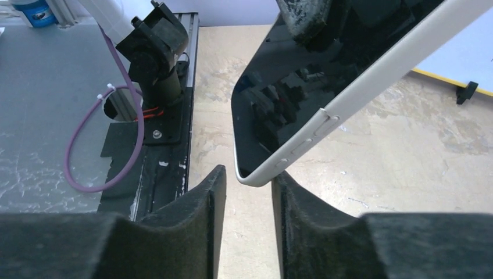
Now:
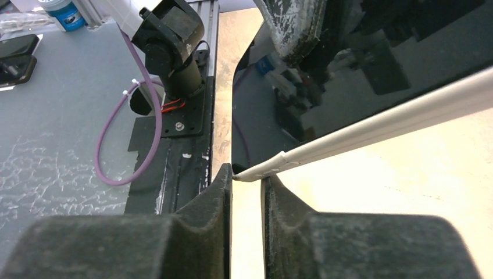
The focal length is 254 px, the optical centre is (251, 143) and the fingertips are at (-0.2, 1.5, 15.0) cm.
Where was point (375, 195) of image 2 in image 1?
[340, 206]
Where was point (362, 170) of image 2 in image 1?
[329, 183]
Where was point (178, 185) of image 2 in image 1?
[153, 193]
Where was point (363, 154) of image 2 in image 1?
[329, 169]
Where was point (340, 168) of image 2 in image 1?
[309, 181]
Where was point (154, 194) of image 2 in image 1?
[128, 201]
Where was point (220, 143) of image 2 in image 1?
[197, 153]
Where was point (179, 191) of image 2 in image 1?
[154, 199]
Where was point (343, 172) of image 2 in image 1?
[312, 184]
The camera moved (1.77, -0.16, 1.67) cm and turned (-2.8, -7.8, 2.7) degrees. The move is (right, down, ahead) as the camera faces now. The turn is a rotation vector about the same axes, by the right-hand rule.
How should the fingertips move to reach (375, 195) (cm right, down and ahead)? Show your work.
Match in image 1: (340, 206)
Lens distortion: small
Corrected for the turn = (340, 206) rotated by (2.8, 7.8, -2.7) degrees = (383, 191)
Shift in x = 383 - 375 = 8 px, too small to triangulate
Depth ≈ 30.7 cm
Right of the camera ≈ 15.2 cm
Down from the camera ≈ 6.3 cm
Offset = (right, down, depth) - fingertips = (15.2, 6.3, 30.7) - (-0.2, 1.5, 15.0) = (15.4, 4.8, 15.7) cm
Would the fingertips close on that exact spot? no
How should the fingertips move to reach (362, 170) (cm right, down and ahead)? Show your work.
Match in image 1: (329, 183)
Lens distortion: small
Corrected for the turn = (329, 183) rotated by (2.8, 7.8, -2.7) degrees = (370, 167)
Shift in x = 370 - 362 = 8 px, too small to triangulate
Depth ≈ 32.7 cm
Right of the camera = (x - centre x) * depth / focal length = (362 - 251) * 32.7 / 254 = 14.3 cm
Down from the camera = (y - centre y) * depth / focal length = (170 - 143) * 32.7 / 254 = 3.5 cm
Offset = (right, down, depth) - fingertips = (14.3, 3.5, 32.7) - (-0.2, 1.5, 15.0) = (14.5, 2.0, 17.7) cm
Would the fingertips close on that exact spot? no
